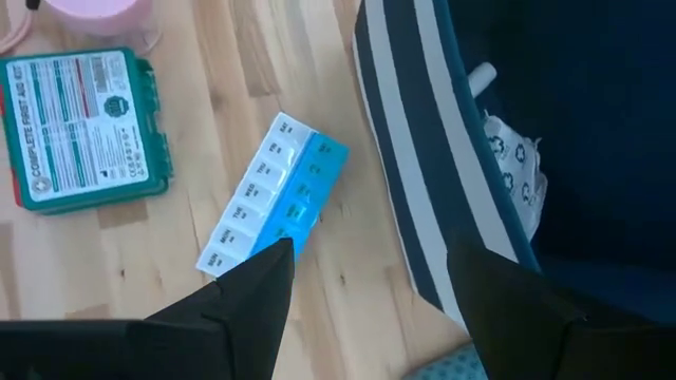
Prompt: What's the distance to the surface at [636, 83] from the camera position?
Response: 34 cm

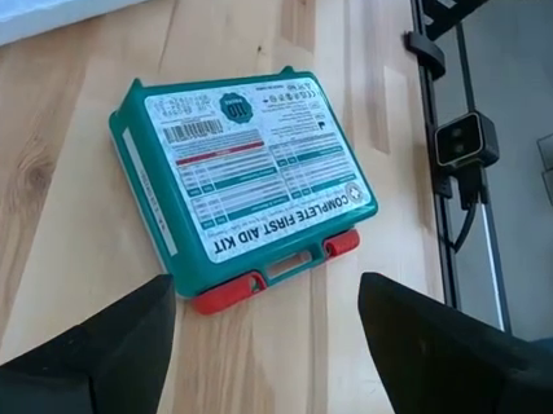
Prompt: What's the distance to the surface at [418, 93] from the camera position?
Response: 47 cm

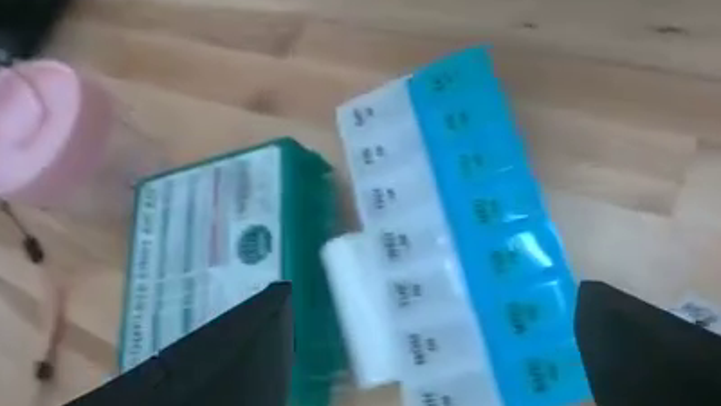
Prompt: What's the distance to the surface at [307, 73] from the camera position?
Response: 40 cm

